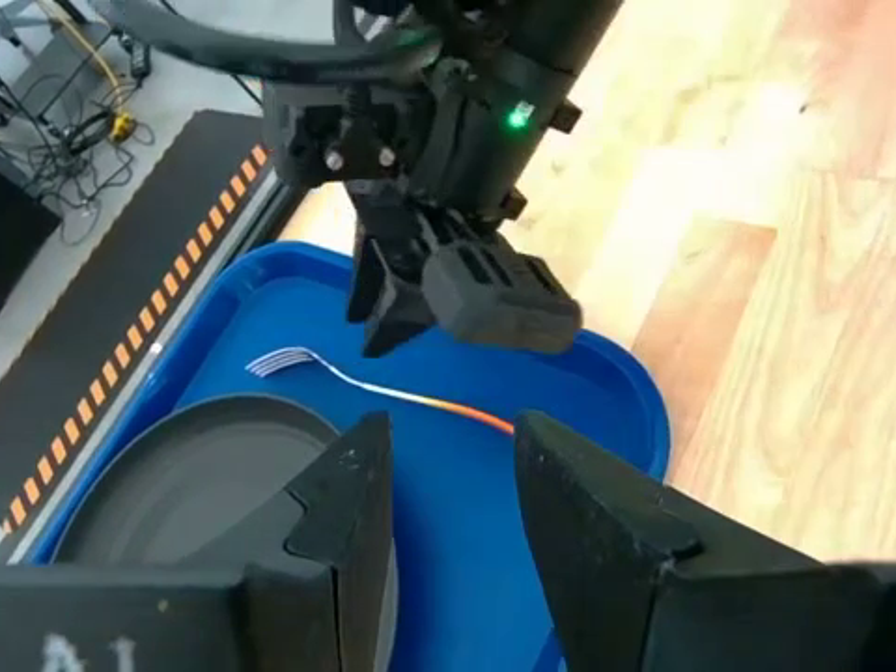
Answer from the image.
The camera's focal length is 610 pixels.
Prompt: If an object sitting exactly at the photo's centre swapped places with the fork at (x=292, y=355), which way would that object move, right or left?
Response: left

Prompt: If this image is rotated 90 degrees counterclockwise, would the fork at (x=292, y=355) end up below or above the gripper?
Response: below

